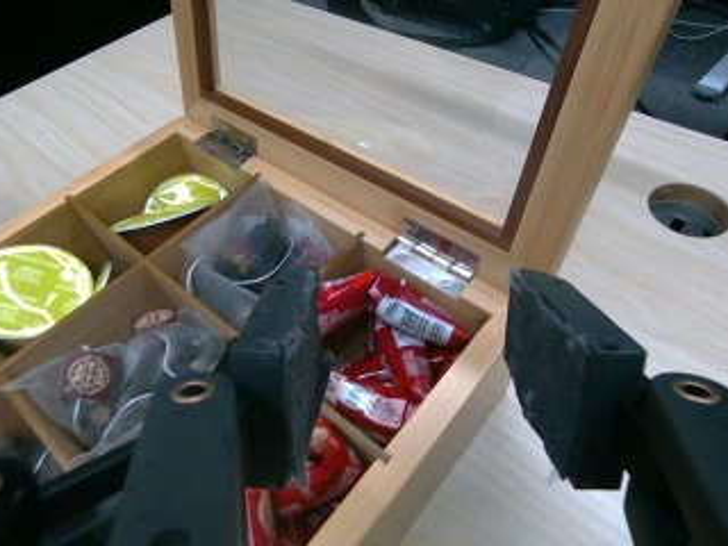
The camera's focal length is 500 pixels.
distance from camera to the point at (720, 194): 12.7 inches
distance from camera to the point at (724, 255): 11.4 inches
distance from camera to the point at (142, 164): 10.8 inches
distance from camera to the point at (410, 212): 8.4 inches
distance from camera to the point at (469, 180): 13.7 inches
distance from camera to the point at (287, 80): 17.6 inches
